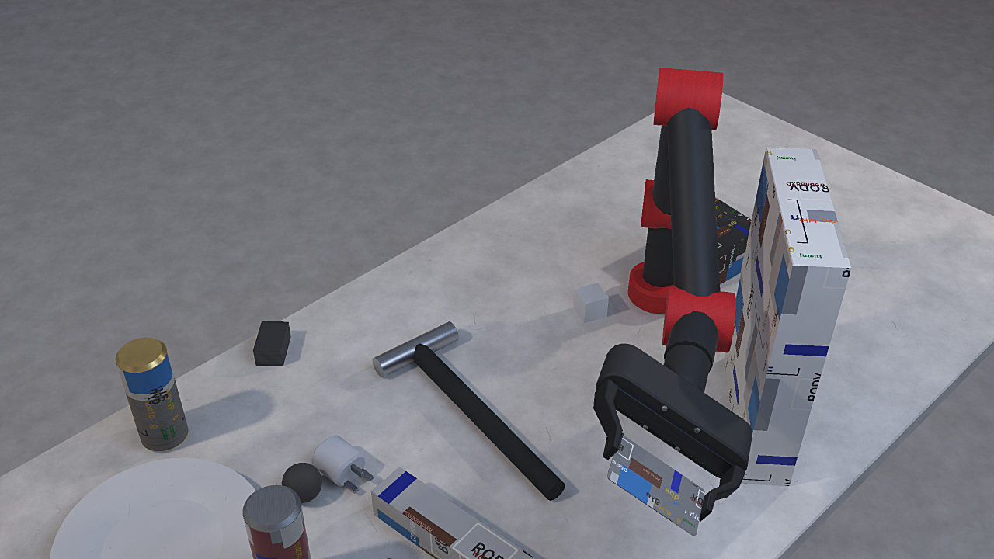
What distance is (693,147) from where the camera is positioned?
41.53 inches

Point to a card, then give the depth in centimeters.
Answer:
(657, 485), 85.0 centimeters

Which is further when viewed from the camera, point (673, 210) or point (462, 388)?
point (462, 388)

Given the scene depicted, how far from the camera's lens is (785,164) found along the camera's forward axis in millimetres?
1085

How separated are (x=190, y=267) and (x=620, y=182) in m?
1.594

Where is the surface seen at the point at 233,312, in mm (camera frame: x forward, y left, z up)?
(2692, 674, -84)

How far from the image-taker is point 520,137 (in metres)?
3.337

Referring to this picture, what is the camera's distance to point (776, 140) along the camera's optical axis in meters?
1.696

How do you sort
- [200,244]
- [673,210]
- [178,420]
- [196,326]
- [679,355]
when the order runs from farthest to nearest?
[200,244] → [196,326] → [178,420] → [673,210] → [679,355]

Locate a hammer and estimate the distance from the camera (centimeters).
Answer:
(468, 403), 121.7 centimeters

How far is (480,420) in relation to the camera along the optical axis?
3.938 feet

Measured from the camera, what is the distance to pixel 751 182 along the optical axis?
5.259ft

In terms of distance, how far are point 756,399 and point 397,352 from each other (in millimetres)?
432

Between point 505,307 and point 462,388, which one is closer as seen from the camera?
point 462,388

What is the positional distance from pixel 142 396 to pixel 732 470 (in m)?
0.625

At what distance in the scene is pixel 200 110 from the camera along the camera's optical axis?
3452mm

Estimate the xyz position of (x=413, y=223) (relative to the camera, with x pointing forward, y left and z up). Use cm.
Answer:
(298.7, 23.7, 16.0)

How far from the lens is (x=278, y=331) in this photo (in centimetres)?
130.6

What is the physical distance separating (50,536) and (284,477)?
0.248 metres
